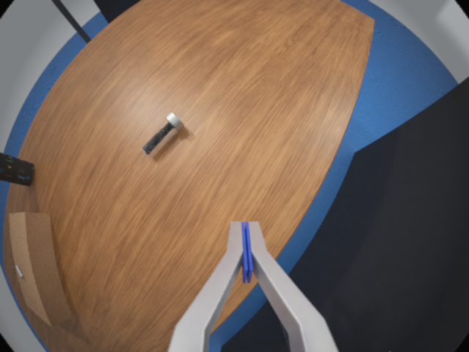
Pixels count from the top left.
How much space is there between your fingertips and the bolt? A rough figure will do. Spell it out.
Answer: thirteen centimetres
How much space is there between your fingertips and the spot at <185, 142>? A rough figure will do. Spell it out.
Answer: twelve centimetres
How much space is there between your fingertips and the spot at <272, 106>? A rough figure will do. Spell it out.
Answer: fourteen centimetres
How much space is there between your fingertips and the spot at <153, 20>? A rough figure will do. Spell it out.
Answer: forty-five centimetres
